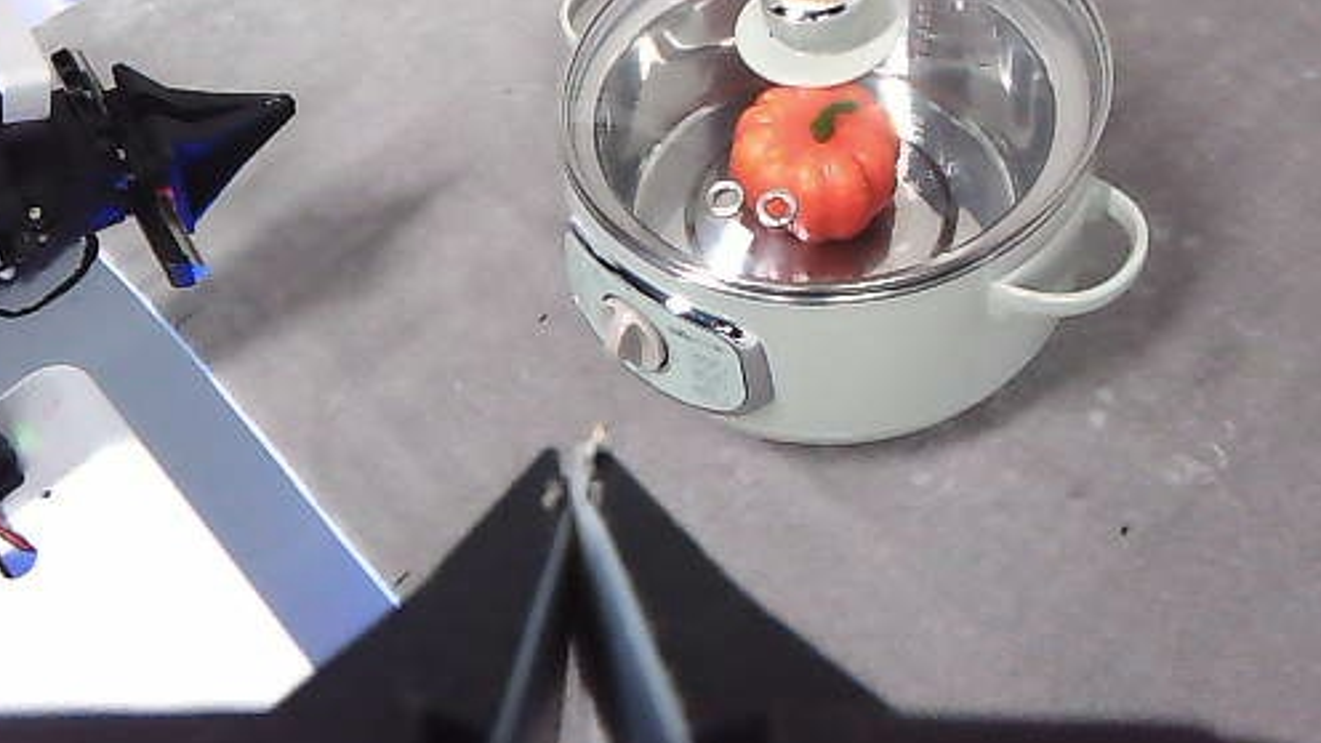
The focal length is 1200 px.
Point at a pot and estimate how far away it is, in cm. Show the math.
Pixel: (874, 328)
Endpoints: (563, 232), (1109, 111)
Apparent size = √((1109 - 563)² + (232 - 111)²) = 559 px
Physical size ≈ 23.5 cm
Distance = focal length × physical size / apparent size = 1200 × 23.5 / 559 = 50.4 cm
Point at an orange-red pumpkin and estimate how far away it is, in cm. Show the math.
Pixel: (818, 158)
Endpoints: (728, 165), (896, 165)
Apparent size = 896 - 728 = 168 px
Physical size ≈ 7.8 cm
Distance = focal length × physical size / apparent size = 1200 × 7.8 / 168 = 55.7 cm
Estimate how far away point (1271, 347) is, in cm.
56.8
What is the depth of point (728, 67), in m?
0.636
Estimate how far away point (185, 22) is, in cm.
85.8
